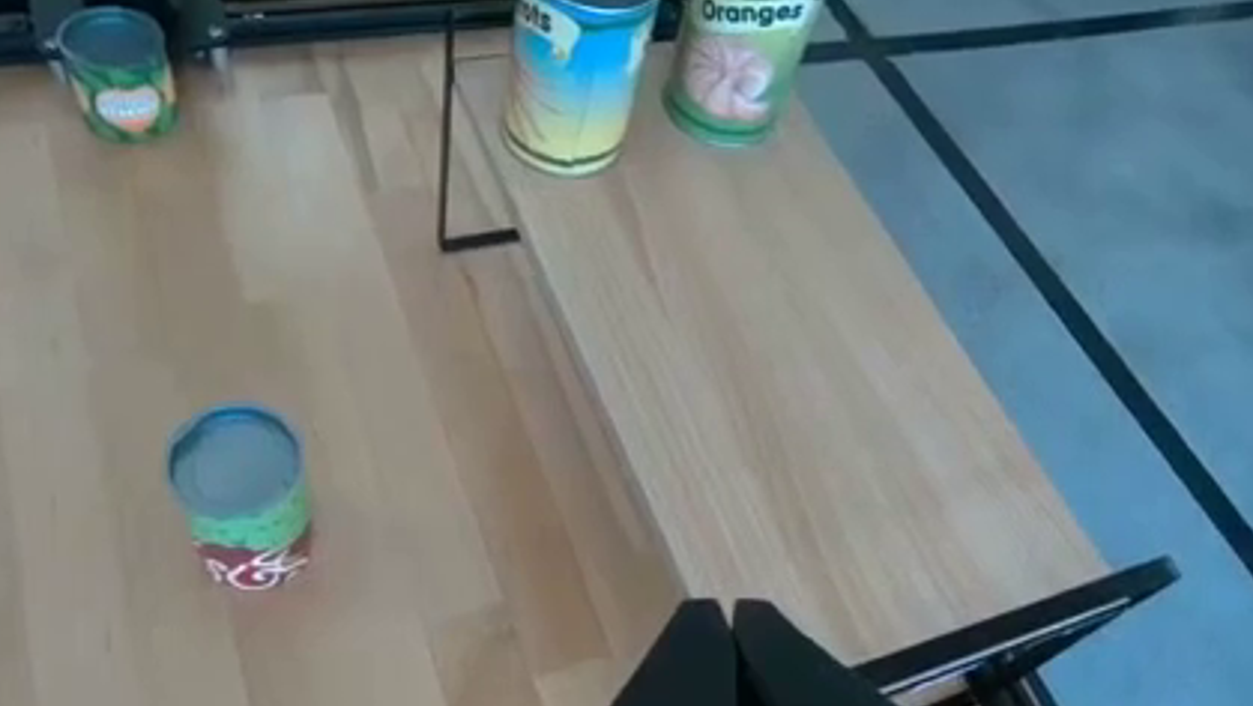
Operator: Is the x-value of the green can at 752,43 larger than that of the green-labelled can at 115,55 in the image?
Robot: Yes.
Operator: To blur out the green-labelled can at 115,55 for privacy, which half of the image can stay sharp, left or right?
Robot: Right.
